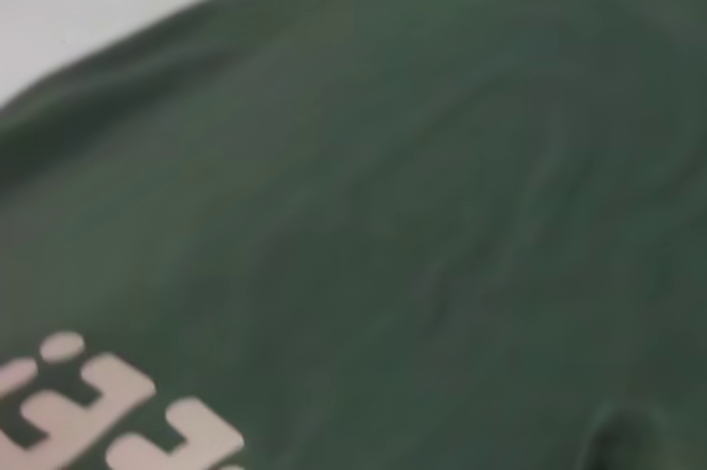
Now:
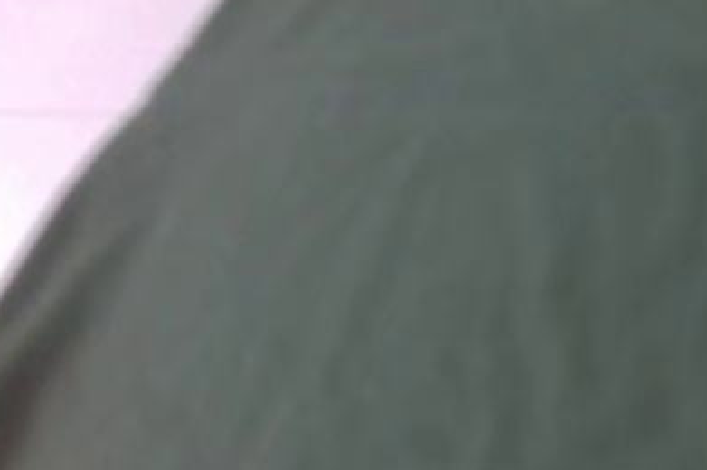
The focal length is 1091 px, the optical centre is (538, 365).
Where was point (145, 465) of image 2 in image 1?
[175, 191]
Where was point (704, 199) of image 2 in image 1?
[698, 159]
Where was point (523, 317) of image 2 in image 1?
[522, 188]
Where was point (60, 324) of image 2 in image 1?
[149, 85]
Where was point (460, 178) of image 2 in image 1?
[517, 91]
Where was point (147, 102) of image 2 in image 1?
out of view
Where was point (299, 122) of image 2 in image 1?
[407, 20]
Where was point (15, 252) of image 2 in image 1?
[134, 31]
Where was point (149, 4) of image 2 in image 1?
out of view
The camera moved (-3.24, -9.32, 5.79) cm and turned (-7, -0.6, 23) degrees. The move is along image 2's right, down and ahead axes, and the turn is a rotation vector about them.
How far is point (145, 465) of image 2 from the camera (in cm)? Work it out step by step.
Same point in image 1: (175, 191)
Lens distortion: small
With the camera's turn undone = (175, 191) rotated by (7, 0.6, -23) degrees = (114, 213)
Shift in y = 213 - 465 = -252 px
Pixels from centre = 213 - 365 = -152 px
Depth = (focal length * move down - pixels from centre * move ahead) / shift = (1091 * (-9.32) - (-152) * 5.79) / (-252) = (-10168.12 - (-880.08)) / (-252) = -9288.04 / (-252) = 36.9 cm
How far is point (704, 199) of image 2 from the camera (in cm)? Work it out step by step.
Same point in image 1: (698, 159)
Lens distortion: small
With the camera's turn undone = (698, 159) rotated by (7, 0.6, -23) degrees = (591, -31)
Shift in y = -31 - 199 = -230 px
Pixels from centre = -31 - 365 = -396 px
Depth = (focal length * move down - pixels from centre * move ahead) / shift = (1091 * (-9.32) - (-396) * 5.79) / (-230) = (-10168.12 - (-2292.84)) / (-230) = -7875.28 / (-230) = 34.2 cm
